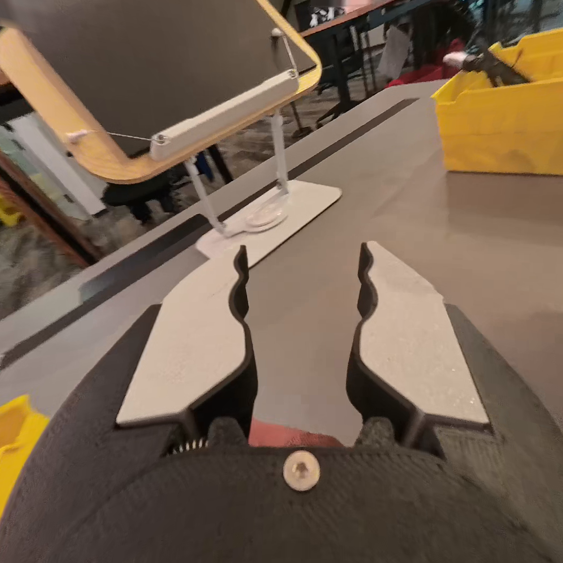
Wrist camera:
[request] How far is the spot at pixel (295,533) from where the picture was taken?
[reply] 4.4 cm
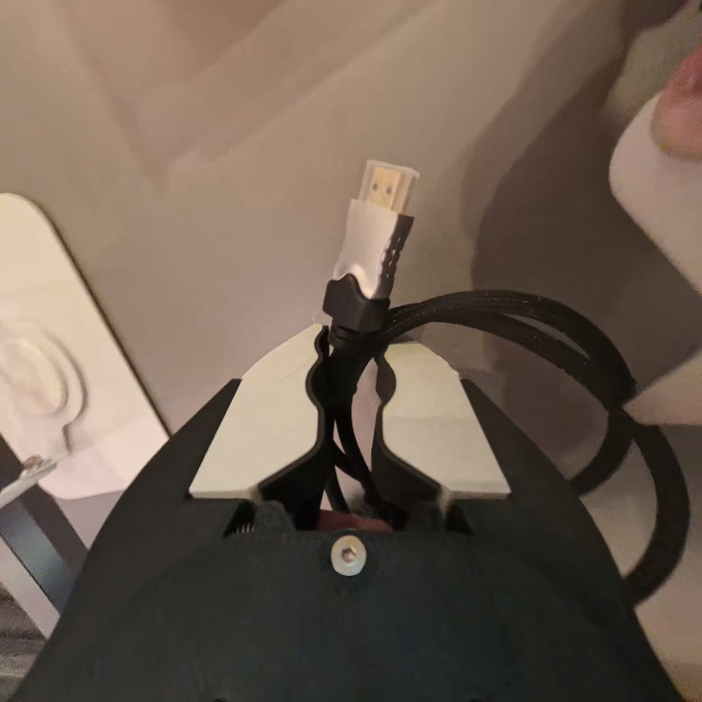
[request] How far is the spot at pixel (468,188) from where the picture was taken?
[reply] 14.4 cm
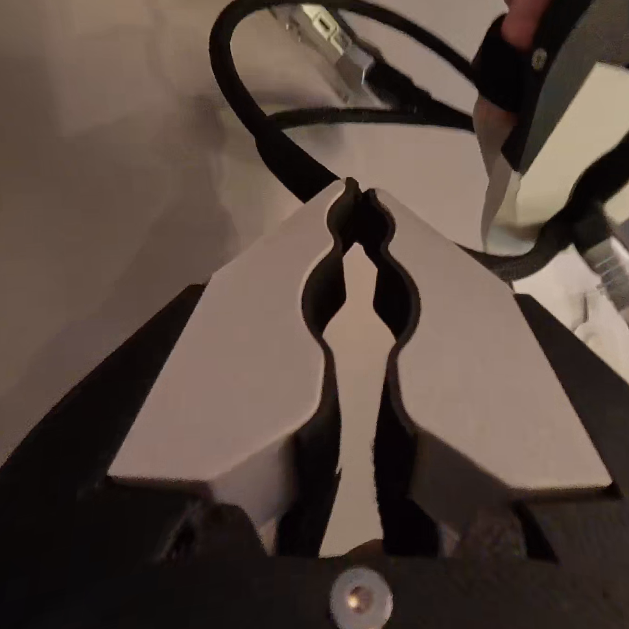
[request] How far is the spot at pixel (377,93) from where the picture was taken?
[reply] 30.5 cm
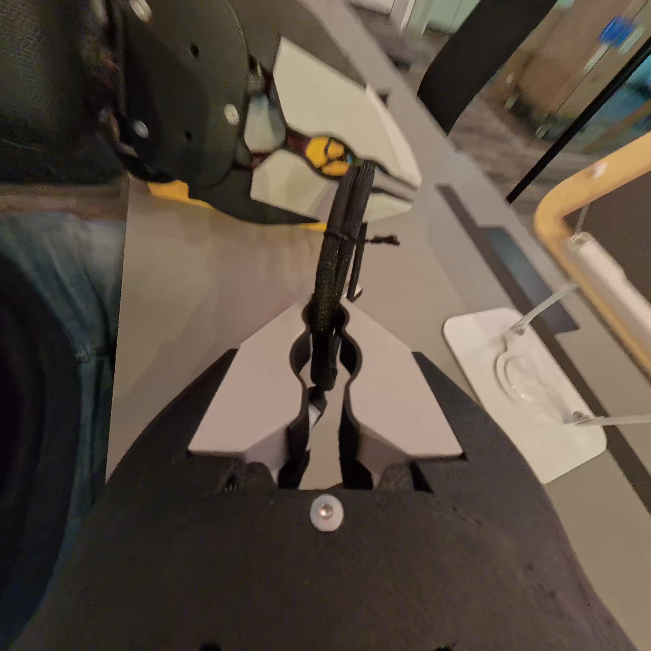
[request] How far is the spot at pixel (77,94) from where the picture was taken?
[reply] 6.4 cm
